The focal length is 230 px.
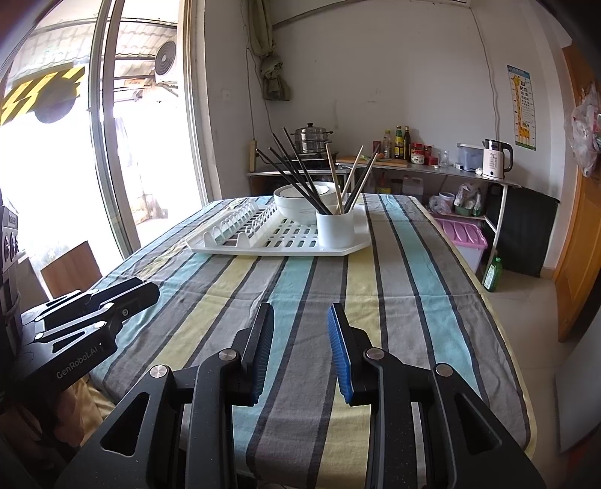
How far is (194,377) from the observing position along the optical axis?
6.9 cm

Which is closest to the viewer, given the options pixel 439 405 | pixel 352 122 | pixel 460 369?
pixel 439 405

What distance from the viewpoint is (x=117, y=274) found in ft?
1.331

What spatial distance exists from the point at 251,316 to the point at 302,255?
15.1 centimetres

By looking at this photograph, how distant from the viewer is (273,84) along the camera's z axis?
60.01 inches

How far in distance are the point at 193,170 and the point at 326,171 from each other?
0.869m

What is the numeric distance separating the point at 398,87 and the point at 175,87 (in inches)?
89.92

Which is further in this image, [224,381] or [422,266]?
[422,266]

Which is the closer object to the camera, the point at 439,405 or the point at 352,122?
the point at 439,405

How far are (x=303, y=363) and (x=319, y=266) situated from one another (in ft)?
0.604

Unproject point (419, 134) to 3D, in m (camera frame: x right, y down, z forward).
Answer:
(0.887, -0.872, 1.378)

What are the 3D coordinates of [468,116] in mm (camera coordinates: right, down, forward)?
(1244, -994, 1131)

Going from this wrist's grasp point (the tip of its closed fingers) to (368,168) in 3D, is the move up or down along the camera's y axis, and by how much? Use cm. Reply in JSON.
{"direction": "up", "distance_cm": 19.5}

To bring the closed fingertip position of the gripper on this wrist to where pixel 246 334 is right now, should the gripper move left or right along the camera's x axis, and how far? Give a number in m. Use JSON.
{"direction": "left", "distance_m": 0.024}

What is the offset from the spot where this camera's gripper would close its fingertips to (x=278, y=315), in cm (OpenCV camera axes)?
(-2.7, 4.2, 15.4)

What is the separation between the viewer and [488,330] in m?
0.203

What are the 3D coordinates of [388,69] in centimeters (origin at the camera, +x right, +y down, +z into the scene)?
(67.5, -137.6, 123.2)

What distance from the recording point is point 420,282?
0.310 metres

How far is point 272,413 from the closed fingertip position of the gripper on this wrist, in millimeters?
113

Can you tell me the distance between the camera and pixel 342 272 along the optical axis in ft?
1.166

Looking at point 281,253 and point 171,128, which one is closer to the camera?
point 281,253

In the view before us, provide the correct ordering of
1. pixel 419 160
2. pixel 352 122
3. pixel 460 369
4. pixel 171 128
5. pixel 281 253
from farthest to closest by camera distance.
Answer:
pixel 171 128 > pixel 352 122 > pixel 419 160 > pixel 281 253 > pixel 460 369

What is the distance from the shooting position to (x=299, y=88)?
5.127ft

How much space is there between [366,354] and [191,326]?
26.1 centimetres

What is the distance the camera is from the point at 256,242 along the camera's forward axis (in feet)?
1.524

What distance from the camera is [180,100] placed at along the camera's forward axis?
1134 millimetres

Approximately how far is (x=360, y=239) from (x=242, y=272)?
0.706ft
